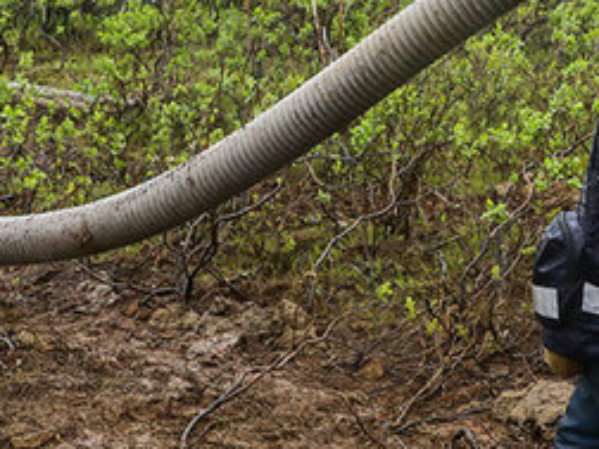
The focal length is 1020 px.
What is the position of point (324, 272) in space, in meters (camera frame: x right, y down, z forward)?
(0.12, 0.23, 4.92)

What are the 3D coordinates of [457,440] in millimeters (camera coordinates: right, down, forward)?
(564, 770, 3583)

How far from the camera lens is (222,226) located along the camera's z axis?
5130 mm

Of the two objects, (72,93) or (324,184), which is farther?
(72,93)

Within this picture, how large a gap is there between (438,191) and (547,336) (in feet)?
9.43

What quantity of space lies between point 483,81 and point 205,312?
6.76 feet

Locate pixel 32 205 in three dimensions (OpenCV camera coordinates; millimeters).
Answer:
(-1383, -94, 5435)

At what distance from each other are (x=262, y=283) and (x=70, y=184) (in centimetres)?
107

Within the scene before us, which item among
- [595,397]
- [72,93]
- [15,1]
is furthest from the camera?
[15,1]

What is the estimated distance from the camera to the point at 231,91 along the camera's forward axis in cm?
544

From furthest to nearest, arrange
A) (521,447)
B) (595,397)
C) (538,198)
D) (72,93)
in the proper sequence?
(72,93)
(538,198)
(521,447)
(595,397)

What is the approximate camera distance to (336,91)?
2.11 metres

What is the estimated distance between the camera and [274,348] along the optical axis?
4.35m

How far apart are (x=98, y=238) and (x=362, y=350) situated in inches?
80.9

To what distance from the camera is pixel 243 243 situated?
5.18 metres

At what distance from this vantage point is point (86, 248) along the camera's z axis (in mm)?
2417

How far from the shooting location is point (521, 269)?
4.37 meters

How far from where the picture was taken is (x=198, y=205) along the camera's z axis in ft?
7.54

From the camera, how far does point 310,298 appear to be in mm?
4600

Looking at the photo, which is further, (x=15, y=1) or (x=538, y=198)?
(x=15, y=1)

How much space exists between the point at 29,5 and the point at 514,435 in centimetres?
667

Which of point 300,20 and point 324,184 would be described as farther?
point 300,20

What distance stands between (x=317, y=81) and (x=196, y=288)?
2.82 metres
